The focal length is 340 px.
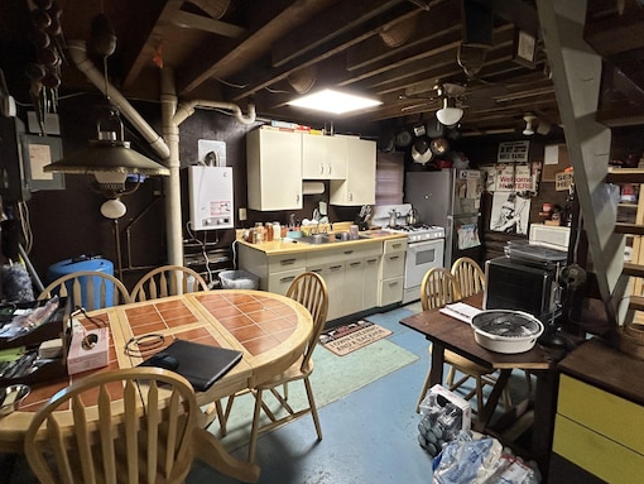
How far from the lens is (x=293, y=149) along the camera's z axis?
344 cm

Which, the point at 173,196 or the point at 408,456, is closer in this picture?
the point at 408,456

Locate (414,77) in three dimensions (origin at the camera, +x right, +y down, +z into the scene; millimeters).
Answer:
(694, -1228, 2412)

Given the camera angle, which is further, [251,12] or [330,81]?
[330,81]

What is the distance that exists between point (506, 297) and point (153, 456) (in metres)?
1.85

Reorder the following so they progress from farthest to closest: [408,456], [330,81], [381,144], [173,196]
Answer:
[381,144] → [173,196] → [330,81] → [408,456]

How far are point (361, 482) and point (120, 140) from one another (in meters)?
1.93

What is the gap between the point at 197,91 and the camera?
2964 mm

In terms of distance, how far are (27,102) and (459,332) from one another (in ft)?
10.9

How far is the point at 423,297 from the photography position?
86.8 inches

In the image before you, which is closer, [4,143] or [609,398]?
[609,398]

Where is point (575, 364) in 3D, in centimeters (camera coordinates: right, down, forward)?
(109, 52, 146)

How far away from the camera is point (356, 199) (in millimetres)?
4026

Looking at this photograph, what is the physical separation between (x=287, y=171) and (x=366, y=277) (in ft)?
4.62

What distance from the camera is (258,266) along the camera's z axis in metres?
3.18

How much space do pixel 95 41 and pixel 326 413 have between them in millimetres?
2349

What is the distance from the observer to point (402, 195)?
188 inches

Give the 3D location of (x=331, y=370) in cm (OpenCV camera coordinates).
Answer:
(8, 100, 270)

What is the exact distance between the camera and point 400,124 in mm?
4272

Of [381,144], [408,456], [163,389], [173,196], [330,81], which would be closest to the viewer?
[163,389]

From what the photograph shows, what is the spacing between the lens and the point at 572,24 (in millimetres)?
976

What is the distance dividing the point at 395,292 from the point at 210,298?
7.74ft

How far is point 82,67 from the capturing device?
2.03 meters
